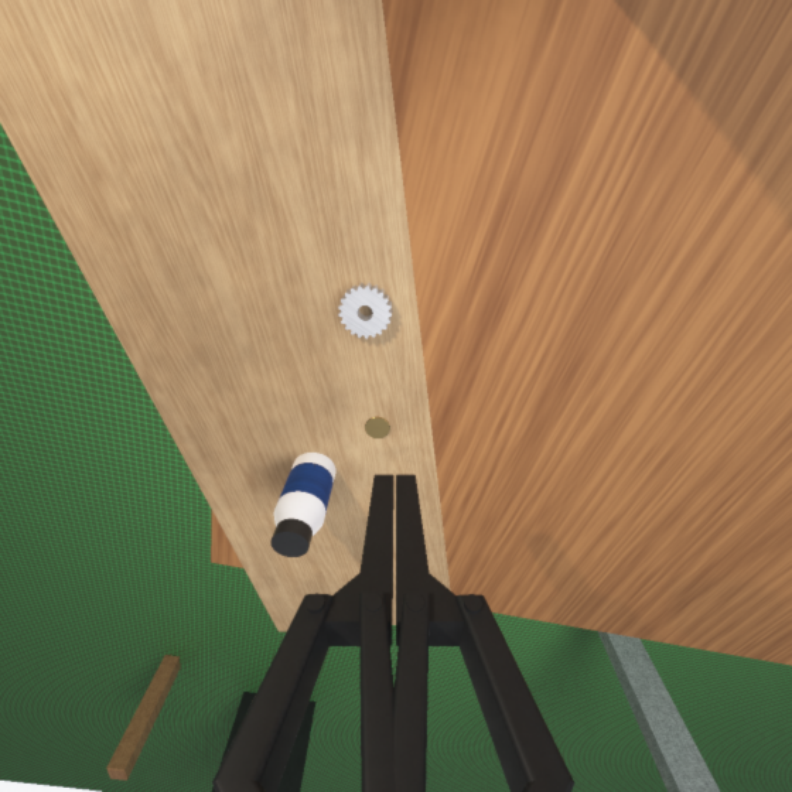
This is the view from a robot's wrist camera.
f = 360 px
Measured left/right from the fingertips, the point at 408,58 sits 0.3 inches right.
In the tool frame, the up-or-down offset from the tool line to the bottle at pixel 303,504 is 4.7 inches down.
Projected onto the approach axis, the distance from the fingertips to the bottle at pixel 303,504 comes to 4.1 inches.
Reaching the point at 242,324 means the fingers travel 4.8 inches left, 0.4 inches up and 6.7 inches forward.
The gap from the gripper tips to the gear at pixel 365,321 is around 6.2 inches.
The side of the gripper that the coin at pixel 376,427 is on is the left.
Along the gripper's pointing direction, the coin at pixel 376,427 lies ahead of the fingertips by 6.5 inches.
